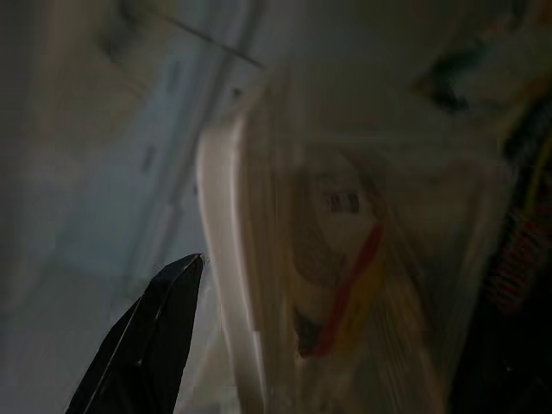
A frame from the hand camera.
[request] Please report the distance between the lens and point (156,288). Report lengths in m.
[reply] 0.076 m
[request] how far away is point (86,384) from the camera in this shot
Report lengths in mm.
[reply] 57 mm
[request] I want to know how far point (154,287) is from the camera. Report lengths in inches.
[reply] 3.0 in
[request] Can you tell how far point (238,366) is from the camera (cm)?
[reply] 7.9 cm
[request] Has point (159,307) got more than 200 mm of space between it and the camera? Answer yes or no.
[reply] no
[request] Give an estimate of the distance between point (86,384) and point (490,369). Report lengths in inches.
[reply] 3.2 in
